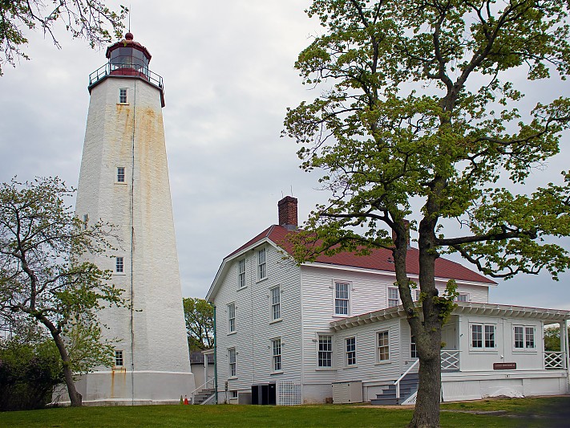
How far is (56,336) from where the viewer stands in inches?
872

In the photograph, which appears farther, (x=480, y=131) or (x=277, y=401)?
(x=277, y=401)

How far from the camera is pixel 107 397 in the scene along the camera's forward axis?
96.3 ft

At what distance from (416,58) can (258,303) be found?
664 inches

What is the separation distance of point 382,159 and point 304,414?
8971 millimetres

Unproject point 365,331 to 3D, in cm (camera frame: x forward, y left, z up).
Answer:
(2551, -346, -501)

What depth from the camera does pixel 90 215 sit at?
3174 centimetres

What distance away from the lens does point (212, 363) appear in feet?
127

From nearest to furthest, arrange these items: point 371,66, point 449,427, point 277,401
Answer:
1. point 449,427
2. point 371,66
3. point 277,401

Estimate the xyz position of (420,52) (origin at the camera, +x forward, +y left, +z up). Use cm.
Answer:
(1727, -393, 467)

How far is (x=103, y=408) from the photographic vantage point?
2277 centimetres

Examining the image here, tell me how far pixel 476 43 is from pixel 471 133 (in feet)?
9.65

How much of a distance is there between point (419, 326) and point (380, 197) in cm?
323

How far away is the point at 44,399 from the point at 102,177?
11.4m

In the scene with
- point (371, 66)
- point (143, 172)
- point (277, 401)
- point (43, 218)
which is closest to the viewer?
point (371, 66)

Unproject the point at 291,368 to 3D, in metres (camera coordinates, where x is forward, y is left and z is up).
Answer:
(27.01, -0.29, -6.99)

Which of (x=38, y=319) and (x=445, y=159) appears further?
(x=38, y=319)

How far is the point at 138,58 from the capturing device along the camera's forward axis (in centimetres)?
3620

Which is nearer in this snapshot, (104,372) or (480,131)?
(480,131)

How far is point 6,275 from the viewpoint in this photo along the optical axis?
740 inches

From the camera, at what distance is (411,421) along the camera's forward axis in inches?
550

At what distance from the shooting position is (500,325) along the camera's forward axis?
23604 millimetres

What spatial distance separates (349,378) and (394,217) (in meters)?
13.1
